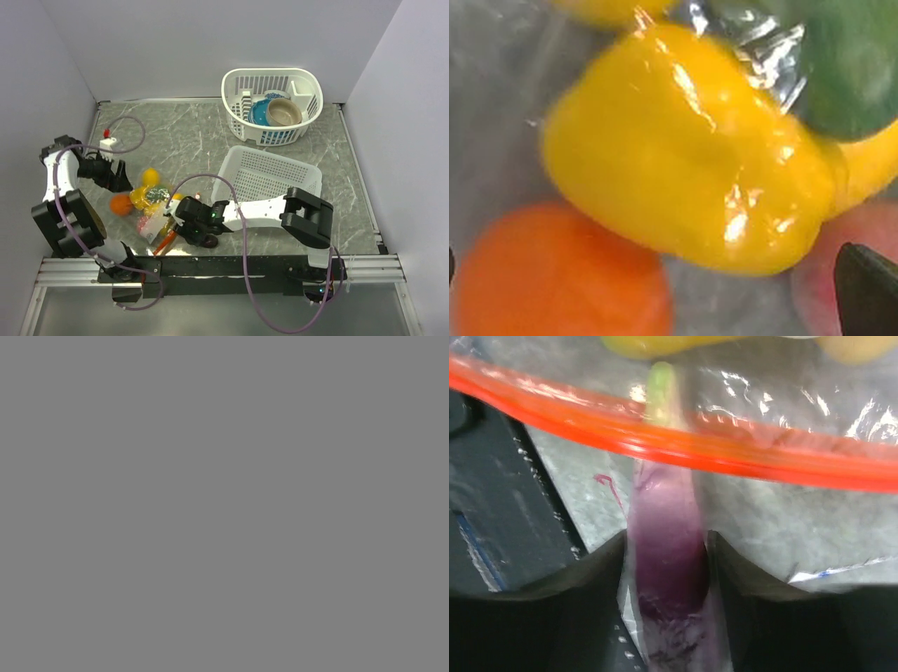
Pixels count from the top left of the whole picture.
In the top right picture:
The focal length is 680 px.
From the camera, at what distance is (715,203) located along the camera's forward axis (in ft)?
0.65

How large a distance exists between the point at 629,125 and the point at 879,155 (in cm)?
7.8

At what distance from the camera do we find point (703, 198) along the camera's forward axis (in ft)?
0.65

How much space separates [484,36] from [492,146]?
4.0 cm

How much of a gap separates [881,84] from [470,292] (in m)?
0.14

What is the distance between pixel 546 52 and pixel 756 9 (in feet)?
0.29

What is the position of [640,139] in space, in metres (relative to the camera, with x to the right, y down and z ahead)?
(-0.010, -0.008, 0.202)

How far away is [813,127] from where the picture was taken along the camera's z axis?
20.3cm

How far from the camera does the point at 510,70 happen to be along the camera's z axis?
249mm

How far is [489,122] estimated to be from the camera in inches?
9.84

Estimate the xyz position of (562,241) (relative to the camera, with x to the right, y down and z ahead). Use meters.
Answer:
(-0.034, 0.023, 0.210)

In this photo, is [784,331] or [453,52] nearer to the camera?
[453,52]

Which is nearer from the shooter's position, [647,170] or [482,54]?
[647,170]

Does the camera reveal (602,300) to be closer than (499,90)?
Yes

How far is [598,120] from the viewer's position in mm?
206

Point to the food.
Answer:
(689, 155)

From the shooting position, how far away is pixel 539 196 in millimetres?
262

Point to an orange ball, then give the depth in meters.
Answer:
(562, 317), 0.204 meters

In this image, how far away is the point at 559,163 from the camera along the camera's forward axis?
8.41 inches
